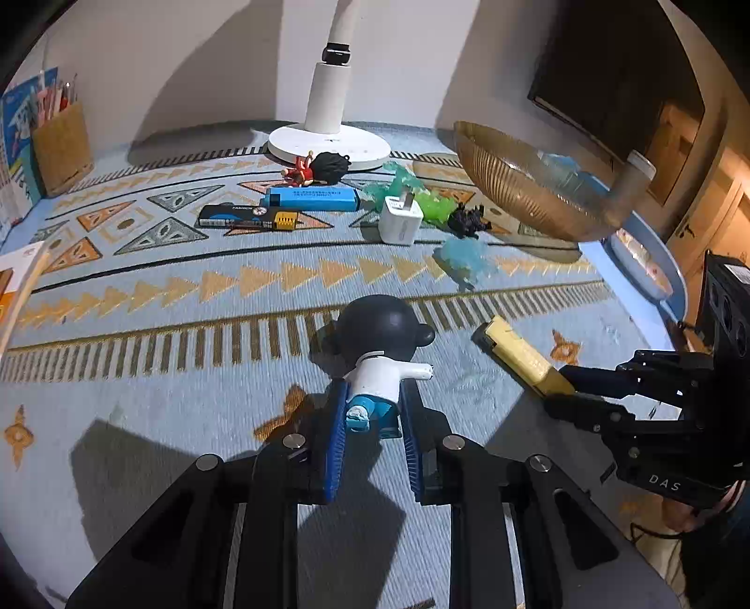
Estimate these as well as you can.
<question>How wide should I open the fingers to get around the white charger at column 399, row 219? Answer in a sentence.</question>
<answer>The breadth of the white charger at column 399, row 219 is about 31 mm.</answer>
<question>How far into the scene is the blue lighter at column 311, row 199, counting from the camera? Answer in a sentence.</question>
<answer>The estimated depth of the blue lighter at column 311, row 199 from the camera is 221 mm.</answer>
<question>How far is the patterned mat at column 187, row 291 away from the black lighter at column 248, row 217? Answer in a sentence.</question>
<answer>The black lighter at column 248, row 217 lies at a distance from the patterned mat at column 187, row 291 of about 74 mm.</answer>
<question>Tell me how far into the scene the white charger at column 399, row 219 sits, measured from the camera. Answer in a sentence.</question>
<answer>In camera coordinates, the white charger at column 399, row 219 has a depth of 203 mm.</answer>
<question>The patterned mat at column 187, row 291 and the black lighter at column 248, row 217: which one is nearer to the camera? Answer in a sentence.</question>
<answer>Comparing how far the patterned mat at column 187, row 291 and the black lighter at column 248, row 217 are from the camera, the nearer is the patterned mat.</answer>
